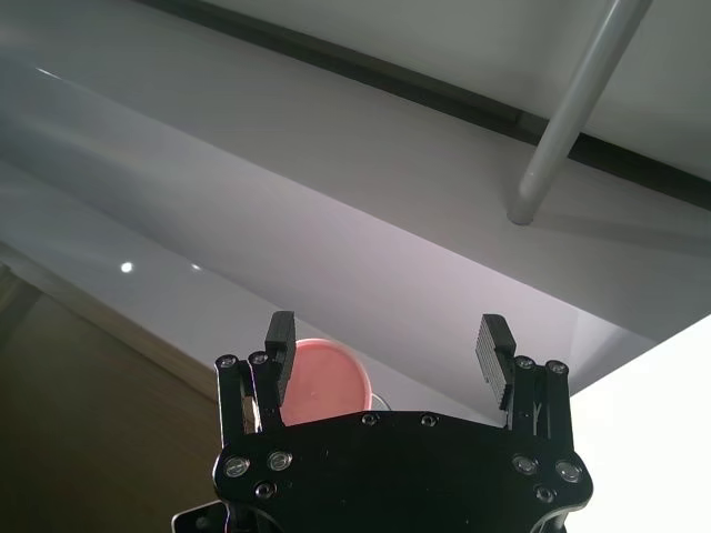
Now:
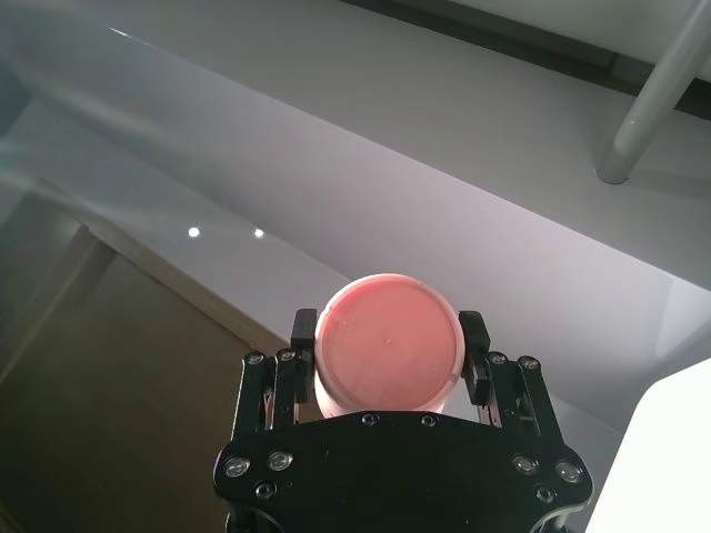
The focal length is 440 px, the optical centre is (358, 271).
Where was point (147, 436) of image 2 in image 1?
[75, 488]
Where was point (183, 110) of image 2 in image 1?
[117, 150]
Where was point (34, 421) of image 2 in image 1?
out of view
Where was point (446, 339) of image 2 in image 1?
[354, 393]
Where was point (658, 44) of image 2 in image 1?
[551, 105]
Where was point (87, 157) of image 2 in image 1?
[7, 191]
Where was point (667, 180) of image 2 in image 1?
[565, 221]
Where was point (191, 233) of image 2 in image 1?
[124, 268]
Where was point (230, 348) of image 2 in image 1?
[167, 387]
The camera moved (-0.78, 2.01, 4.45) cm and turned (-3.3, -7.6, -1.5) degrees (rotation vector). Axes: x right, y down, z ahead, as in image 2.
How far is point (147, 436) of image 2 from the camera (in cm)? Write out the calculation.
Match in image 1: (75, 488)
Lens distortion: small
Corrected for the turn = (75, 488) rotated by (3.3, 7.6, 1.5) degrees = (152, 437)
Shift in x = 152 − 147 = 5 px, too small to triangulate
Estimated depth ≈ 113.8 cm
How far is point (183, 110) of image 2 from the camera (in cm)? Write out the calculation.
Match in image 1: (117, 150)
Lens distortion: small
Corrected for the turn = (117, 150) rotated by (3.3, 7.6, 1.5) degrees = (188, 125)
Shift in y = 125 − 110 = 15 px
Pixels from centre = 125 − 271 = -146 px
Depth = (focal length × move down − pixels from centre × move ahead) ÷ shift = (440 × 2.01 − (-146) × 4.45) ÷ 15 = (884.4 − (-649.7)) ÷ 15 = 1534.1 ÷ 15 = 102.3 cm
